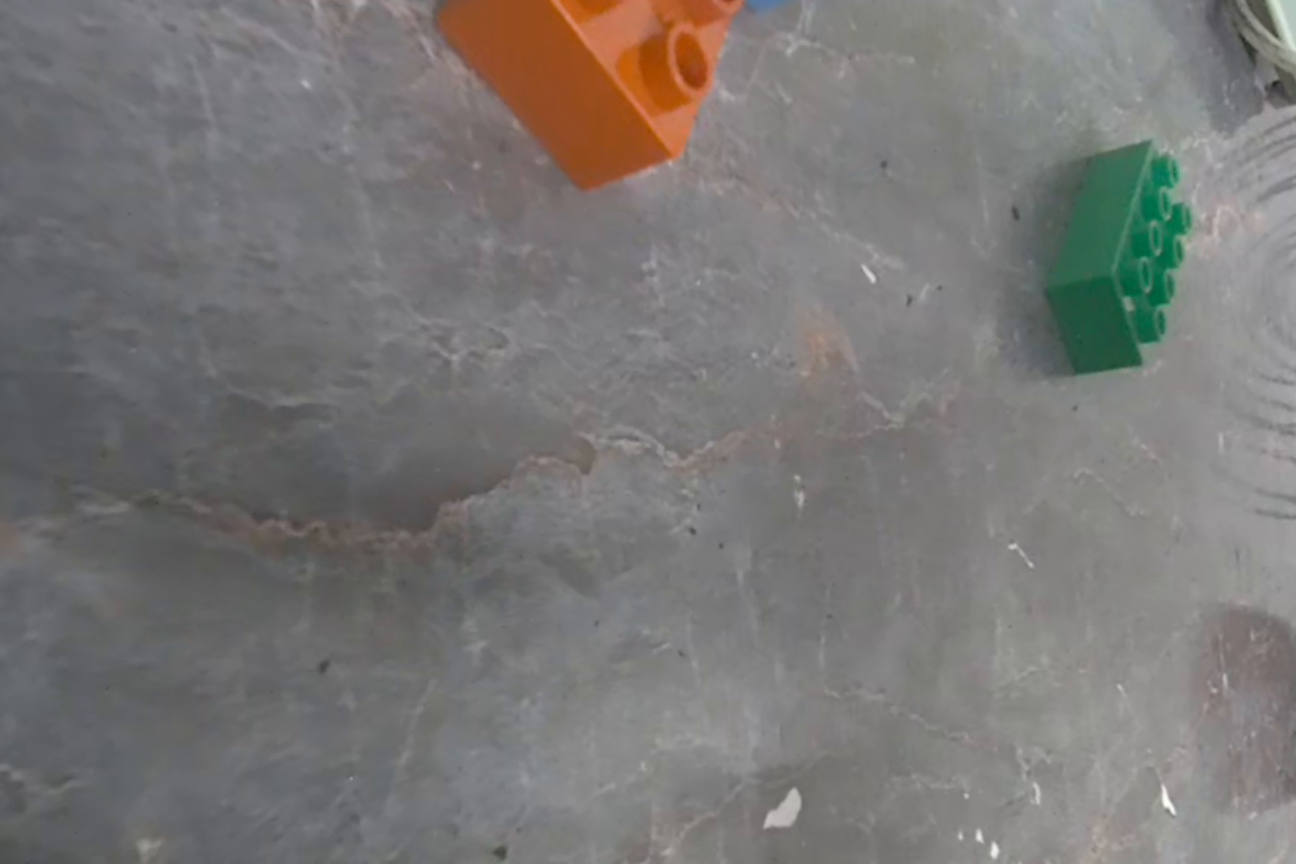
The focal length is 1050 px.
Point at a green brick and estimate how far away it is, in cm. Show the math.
Pixel: (1120, 259)
Edge pixels: (1088, 372), (1148, 143)
Apparent size = sqrt((1148 - 1088)**2 + (372 - 143)**2) = 237 px
Physical size ~ 6.9 cm
Depth = focal length * physical size / apparent size = 1050 * 6.9 / 237 = 30.6 cm
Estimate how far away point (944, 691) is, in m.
0.237
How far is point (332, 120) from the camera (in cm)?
12.7
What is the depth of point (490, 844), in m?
0.139
